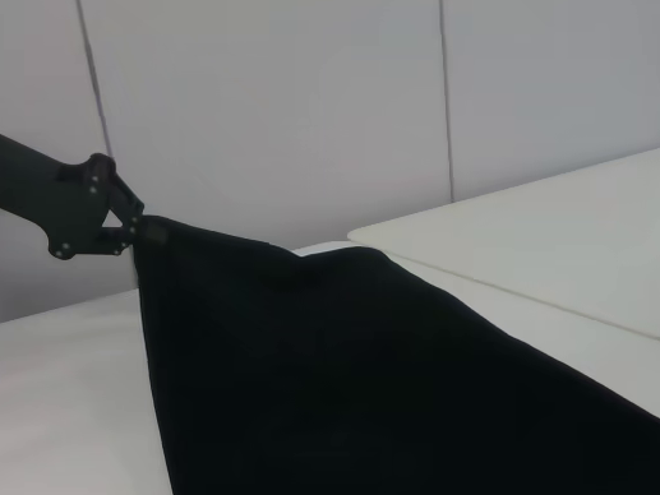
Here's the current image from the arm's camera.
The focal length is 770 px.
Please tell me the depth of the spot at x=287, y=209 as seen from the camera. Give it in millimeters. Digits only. 866
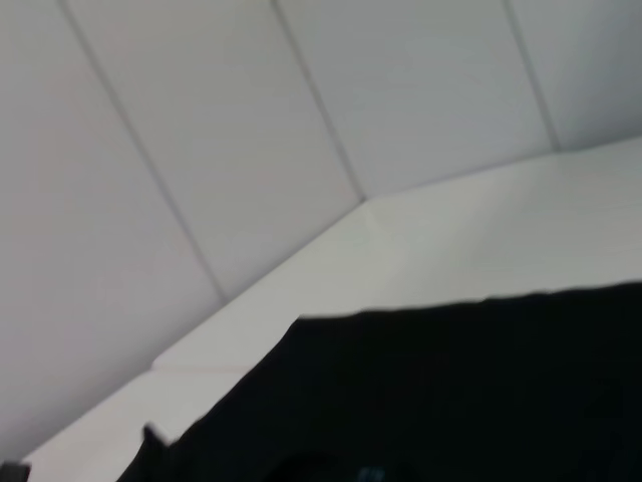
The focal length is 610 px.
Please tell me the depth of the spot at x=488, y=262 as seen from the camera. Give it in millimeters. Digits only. 676
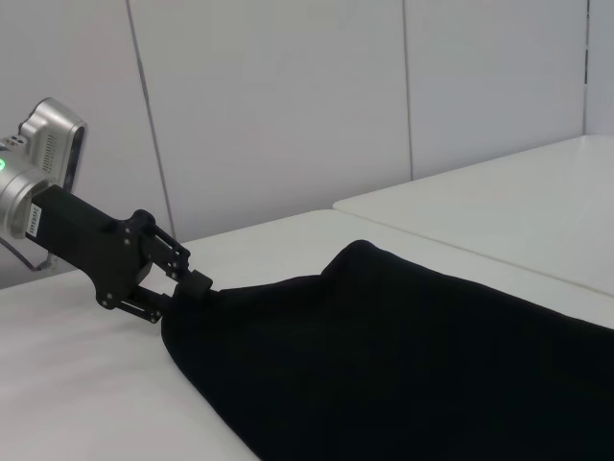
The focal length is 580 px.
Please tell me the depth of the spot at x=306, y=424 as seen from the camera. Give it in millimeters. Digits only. 340
